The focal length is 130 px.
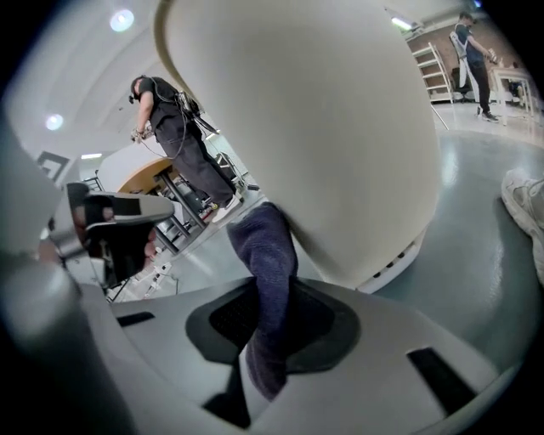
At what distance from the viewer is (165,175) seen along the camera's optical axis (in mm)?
1049

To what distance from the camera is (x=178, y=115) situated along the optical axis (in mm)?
722

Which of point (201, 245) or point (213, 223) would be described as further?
point (213, 223)

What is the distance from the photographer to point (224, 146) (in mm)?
4868

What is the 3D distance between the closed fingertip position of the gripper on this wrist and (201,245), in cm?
91.2

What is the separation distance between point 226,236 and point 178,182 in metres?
1.538

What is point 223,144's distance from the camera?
4.822 metres

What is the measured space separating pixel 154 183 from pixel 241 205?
3.300ft

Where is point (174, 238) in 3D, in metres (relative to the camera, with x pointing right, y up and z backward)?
(-1.698, -0.435, -1.885)

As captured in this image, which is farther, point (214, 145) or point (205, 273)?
point (214, 145)

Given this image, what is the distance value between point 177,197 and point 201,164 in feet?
1.710

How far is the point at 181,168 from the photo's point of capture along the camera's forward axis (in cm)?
89.1

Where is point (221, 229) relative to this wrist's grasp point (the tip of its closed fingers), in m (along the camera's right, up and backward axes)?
(-0.369, -0.068, -0.788)

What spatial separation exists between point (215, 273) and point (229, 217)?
0.621 m

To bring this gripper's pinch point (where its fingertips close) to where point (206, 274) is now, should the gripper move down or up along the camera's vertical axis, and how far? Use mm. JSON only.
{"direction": "down", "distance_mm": 214}

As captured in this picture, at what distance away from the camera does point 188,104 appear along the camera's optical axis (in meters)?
0.761

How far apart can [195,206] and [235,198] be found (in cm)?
103.5

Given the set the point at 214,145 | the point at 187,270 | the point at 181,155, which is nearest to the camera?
the point at 187,270

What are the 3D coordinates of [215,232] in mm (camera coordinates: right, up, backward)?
(-438, -146, -925)

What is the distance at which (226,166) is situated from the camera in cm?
235.4

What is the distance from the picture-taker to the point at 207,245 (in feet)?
2.531

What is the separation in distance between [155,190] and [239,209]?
3.743ft

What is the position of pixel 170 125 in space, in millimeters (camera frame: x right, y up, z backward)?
(-791, 680, -716)

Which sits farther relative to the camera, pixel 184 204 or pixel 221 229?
pixel 184 204

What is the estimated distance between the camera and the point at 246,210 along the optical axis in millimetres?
946

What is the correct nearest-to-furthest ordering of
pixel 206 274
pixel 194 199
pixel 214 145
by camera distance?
pixel 206 274 → pixel 194 199 → pixel 214 145
